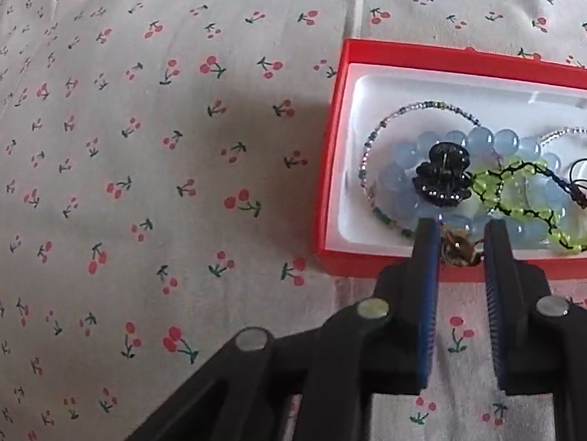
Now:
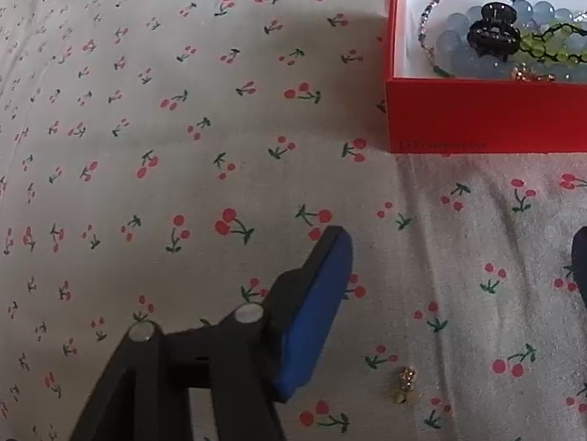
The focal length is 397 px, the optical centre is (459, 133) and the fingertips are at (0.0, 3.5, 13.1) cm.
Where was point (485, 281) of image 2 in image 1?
[415, 413]
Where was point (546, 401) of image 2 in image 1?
out of view
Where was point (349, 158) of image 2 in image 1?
[288, 281]
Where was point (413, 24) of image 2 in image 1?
[355, 151]
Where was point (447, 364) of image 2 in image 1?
out of view
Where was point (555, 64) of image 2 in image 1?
[508, 218]
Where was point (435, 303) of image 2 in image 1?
[367, 430]
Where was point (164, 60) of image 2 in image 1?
[111, 132]
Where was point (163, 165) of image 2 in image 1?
[112, 264]
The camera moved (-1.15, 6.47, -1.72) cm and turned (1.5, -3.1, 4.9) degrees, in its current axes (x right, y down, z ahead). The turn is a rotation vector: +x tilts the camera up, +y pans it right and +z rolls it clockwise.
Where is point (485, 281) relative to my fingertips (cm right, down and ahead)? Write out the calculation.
In image 1: (415, 413)
Lens distortion: too large to triangulate
Depth ≈ 15.2 cm
Right of the camera ≈ 1.0 cm
Down from the camera ≈ 5.9 cm
From the fingertips = (right, down, depth) - fingertips = (1.0, 5.9, 15.2) - (0.0, 3.5, 13.1) = (1.0, 2.4, 2.1) cm
If I closed now, would that point be between the fingertips? no
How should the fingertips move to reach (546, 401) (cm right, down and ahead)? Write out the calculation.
In image 1: out of view, so can't triangulate
Depth ≈ 12.6 cm
Right of the camera ≈ 3.4 cm
Down from the camera ≈ 10.4 cm
From the fingertips = (right, down, depth) - fingertips = (3.4, 10.4, 12.6) - (0.0, 3.5, 13.1) = (3.4, 6.9, -0.5) cm
If I closed now, would that point be between the fingertips? no
